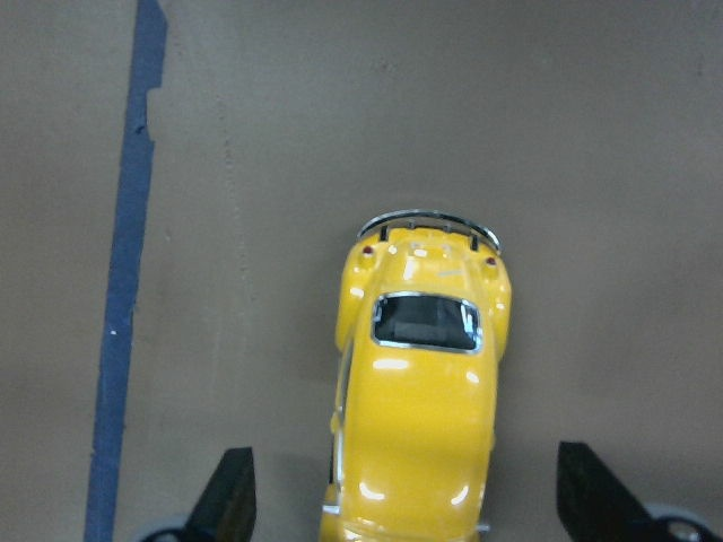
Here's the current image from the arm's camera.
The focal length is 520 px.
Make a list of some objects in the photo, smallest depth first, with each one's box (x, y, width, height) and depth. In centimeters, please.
1. yellow toy car: [320, 210, 192, 332], 12.7 cm
2. blue tape strip: [84, 0, 83, 542], 16.1 cm

